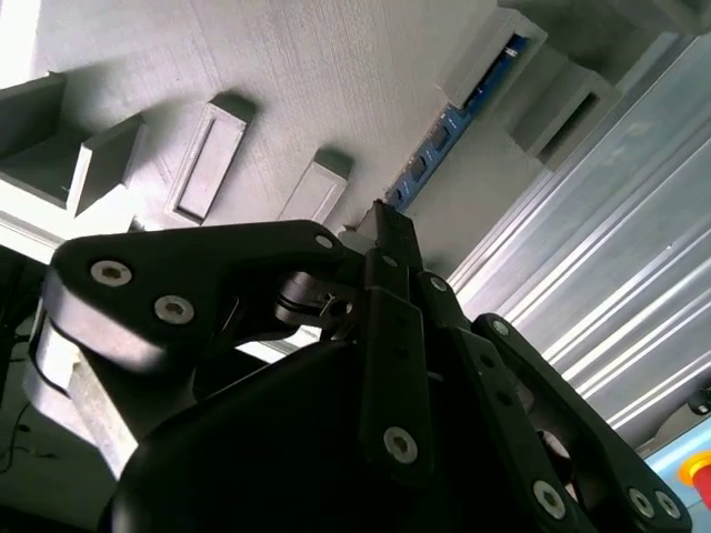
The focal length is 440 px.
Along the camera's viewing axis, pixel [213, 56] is 17.2cm out.
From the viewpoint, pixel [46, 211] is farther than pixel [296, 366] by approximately 13.9cm.
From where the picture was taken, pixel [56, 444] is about 152.5cm away.
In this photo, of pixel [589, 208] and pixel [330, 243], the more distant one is pixel [589, 208].
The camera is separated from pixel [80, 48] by 17.2cm.
